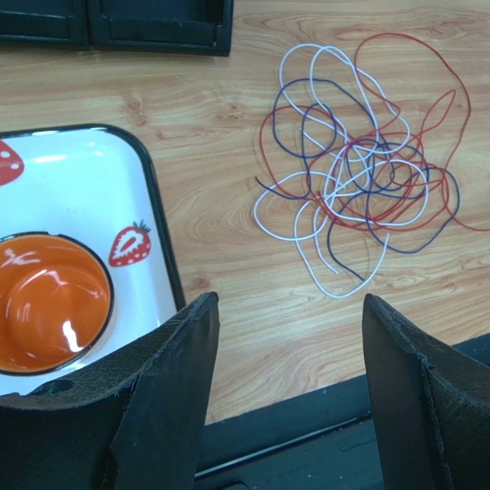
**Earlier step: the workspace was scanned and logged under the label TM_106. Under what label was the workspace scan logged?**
The workspace scan was logged under the label TM_106.

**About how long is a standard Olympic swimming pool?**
A standard Olympic swimming pool is 50 metres long.

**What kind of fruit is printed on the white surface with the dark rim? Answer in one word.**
Strawberry

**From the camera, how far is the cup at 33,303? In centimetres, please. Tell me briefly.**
The range from the camera to the cup at 33,303 is 32.8 centimetres.

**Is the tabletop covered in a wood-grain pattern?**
Yes, it is.

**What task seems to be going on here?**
Picking up or sorting tangled cords

